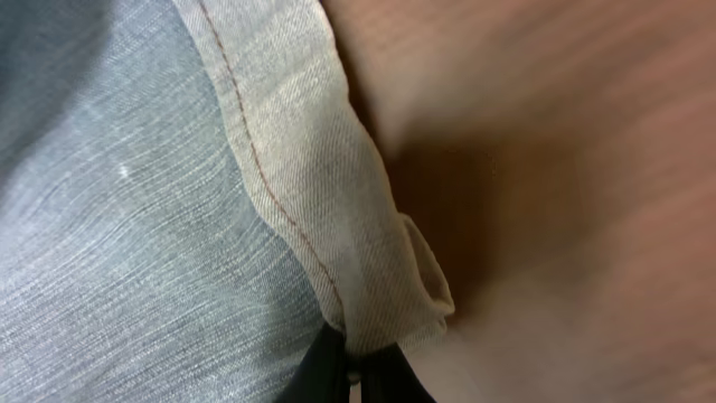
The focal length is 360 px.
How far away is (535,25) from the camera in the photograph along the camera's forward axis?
3.47 inches

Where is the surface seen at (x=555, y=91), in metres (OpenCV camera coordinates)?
(0.050, -0.027, 0.089)

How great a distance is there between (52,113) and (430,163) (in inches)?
5.06

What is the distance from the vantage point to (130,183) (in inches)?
4.79

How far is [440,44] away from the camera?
0.093 meters

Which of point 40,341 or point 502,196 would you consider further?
point 40,341

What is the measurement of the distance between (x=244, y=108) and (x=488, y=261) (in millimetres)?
83

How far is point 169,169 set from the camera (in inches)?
4.65

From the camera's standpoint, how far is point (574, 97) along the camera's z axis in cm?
8.9

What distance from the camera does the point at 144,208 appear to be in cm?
12.2

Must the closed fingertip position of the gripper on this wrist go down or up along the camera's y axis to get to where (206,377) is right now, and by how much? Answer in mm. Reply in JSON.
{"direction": "down", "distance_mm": 26}

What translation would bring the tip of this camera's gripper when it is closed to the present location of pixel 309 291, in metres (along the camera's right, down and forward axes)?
(-0.014, -0.007, 0.017)

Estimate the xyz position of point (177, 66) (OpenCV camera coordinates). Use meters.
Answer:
(-0.055, -0.042, 0.112)

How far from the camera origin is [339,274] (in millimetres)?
108

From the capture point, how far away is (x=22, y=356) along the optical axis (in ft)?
0.447

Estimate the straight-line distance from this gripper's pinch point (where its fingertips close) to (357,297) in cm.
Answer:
1.3

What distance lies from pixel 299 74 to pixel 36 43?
92 millimetres

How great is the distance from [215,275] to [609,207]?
0.379 feet

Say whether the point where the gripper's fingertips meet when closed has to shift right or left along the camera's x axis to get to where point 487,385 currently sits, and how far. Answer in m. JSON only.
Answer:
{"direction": "right", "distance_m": 0.038}

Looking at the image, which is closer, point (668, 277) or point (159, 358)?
point (668, 277)

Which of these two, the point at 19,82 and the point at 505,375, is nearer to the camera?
the point at 505,375

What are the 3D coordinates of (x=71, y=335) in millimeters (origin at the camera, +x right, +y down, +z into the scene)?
(-105, 50, 133)

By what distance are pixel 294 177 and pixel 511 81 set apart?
64mm

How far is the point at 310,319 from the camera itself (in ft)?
0.371
